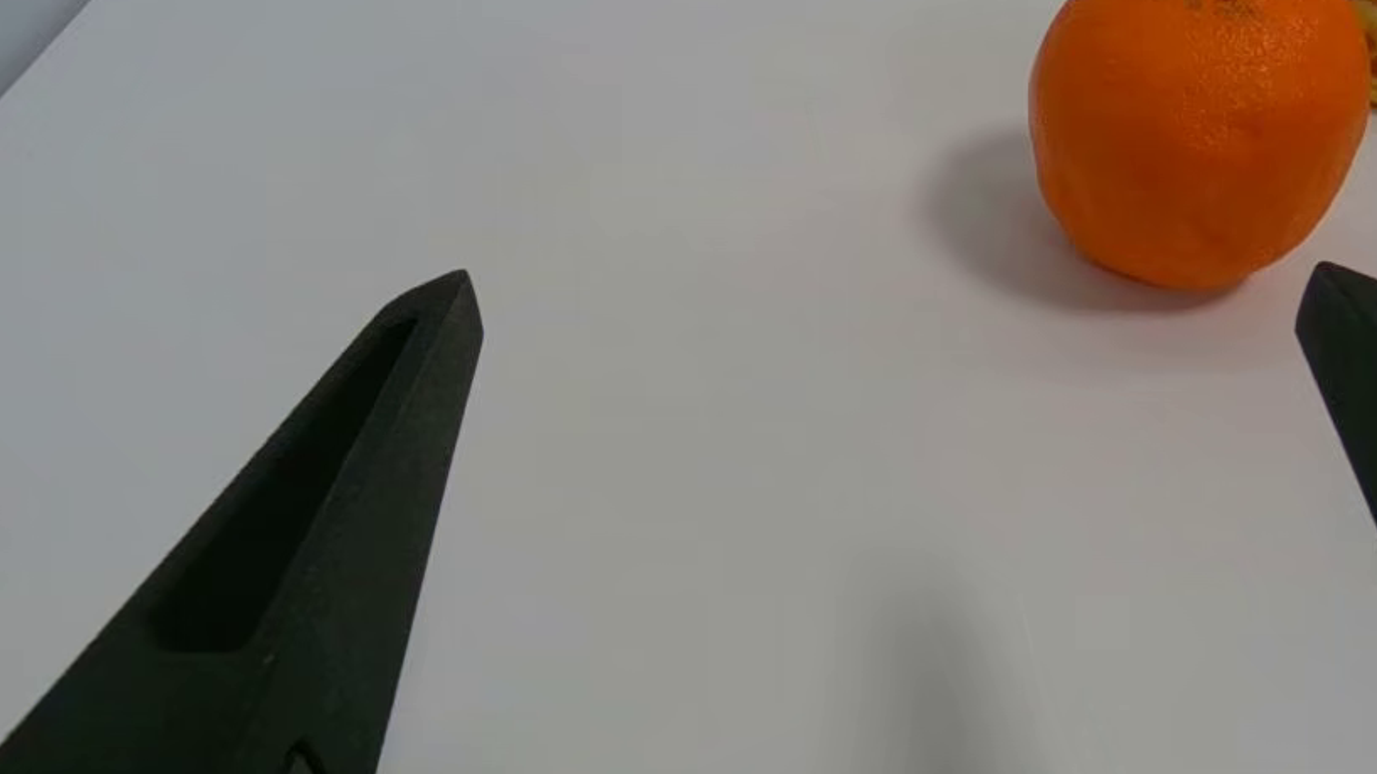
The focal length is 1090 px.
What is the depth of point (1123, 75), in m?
0.22
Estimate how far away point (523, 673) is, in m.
0.20
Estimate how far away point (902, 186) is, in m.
0.30
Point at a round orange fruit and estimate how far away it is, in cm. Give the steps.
Position in the image: (1199, 75)
Endpoints: (1030, 113), (1367, 113)
Apparent size = 1367 - 1030 = 337 px
Actual size ≈ 6.9 cm
Depth = focal length * actual size / apparent size = 1090 * 6.9 / 337 = 22.3 cm
